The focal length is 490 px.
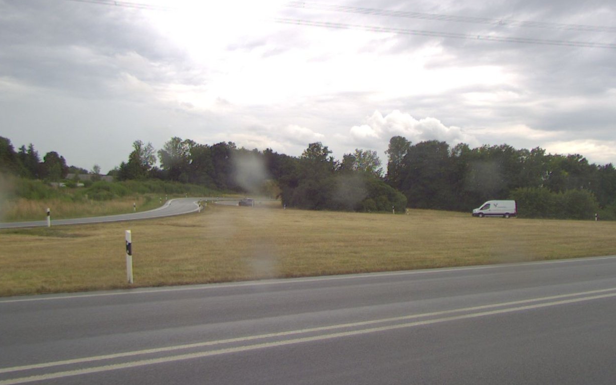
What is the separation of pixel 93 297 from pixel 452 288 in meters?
6.54

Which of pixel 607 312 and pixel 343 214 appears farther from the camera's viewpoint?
pixel 343 214

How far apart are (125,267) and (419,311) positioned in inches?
293

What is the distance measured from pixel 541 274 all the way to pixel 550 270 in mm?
1037

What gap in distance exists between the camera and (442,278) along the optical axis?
1086 cm

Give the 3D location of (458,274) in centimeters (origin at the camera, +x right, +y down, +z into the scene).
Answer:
(350, 185, 1164)

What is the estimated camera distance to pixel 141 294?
8.14 m

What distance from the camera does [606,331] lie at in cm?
655

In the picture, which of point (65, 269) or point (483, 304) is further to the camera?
point (65, 269)

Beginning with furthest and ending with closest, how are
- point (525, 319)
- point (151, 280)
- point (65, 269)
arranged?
point (65, 269) > point (151, 280) > point (525, 319)

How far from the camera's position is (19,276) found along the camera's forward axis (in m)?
10.1

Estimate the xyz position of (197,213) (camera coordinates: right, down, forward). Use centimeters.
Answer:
(-1035, 193, 4499)

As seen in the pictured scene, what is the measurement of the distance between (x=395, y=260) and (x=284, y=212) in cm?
3998

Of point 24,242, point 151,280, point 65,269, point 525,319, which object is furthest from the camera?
point 24,242

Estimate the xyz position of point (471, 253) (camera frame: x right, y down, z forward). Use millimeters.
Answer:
(5793, 2102, 17867)

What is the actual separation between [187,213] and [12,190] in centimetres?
1593

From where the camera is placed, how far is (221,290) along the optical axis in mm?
8707

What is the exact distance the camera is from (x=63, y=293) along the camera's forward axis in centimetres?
792

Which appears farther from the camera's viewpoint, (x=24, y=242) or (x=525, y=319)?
(x=24, y=242)

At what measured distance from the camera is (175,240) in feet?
61.5

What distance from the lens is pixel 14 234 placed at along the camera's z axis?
68.6 feet

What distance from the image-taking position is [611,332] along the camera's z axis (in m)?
6.52

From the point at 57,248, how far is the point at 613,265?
1674 cm
